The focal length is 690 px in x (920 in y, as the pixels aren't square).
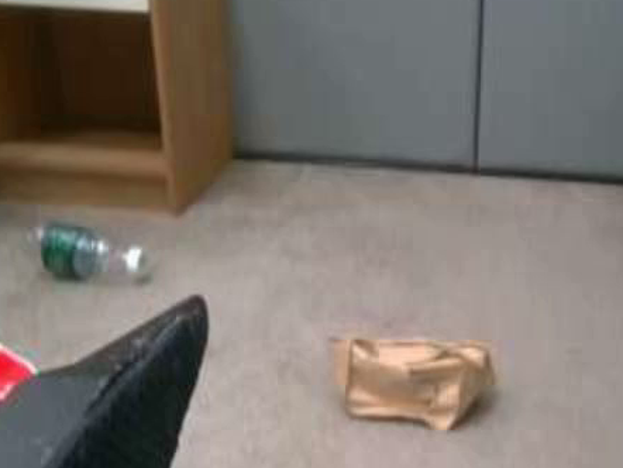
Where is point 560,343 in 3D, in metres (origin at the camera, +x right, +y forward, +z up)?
(0.345, 0.911, -0.113)

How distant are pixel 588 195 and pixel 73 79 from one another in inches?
44.15

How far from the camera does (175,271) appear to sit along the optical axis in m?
1.154

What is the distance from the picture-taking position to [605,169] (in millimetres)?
1464

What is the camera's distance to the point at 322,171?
151.2 centimetres

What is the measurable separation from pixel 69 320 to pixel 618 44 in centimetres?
111.1

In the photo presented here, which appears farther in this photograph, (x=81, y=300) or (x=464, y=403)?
(x=81, y=300)

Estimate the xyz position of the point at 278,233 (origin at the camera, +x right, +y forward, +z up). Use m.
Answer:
(-0.052, 1.258, -0.001)

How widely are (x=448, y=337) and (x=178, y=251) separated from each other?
0.511 metres

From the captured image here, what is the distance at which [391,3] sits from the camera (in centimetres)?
150.9

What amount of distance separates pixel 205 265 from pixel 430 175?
52.7cm

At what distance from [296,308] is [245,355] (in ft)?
0.397

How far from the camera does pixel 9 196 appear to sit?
1.467 meters

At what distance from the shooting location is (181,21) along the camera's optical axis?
54.81 inches

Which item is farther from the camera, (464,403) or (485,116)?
(485,116)

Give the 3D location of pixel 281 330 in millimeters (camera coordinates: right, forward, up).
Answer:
(-37, 955, -99)

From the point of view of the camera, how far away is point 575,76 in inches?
56.42

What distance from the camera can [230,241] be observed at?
48.66 inches

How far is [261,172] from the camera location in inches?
61.63

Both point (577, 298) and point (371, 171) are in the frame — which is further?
point (371, 171)

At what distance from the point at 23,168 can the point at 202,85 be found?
14.07 inches
